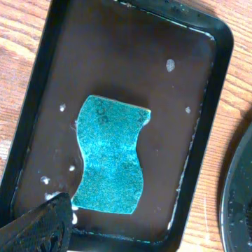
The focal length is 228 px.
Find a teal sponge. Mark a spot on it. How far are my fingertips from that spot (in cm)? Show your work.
Where the fingertips would meet: pixel (156, 207), depth ≈ 9.5 cm
Teal sponge: pixel (110, 154), depth ≈ 25.5 cm
Ahead = object depth − fingertip depth = 25.5 − 9.5 = 16.0 cm
Right of the fingertips ≈ -5.4 cm
Down from the fingertips ≈ -0.3 cm
Straight-line distance = √(ahead² + right² + down²) = √(16.0² + (-5.4)² + (-0.3)²) = 16.9 cm
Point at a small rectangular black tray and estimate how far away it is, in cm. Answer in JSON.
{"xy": [145, 42], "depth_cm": 26.1}
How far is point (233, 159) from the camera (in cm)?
28.1
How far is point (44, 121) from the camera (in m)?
0.239
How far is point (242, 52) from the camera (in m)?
0.297
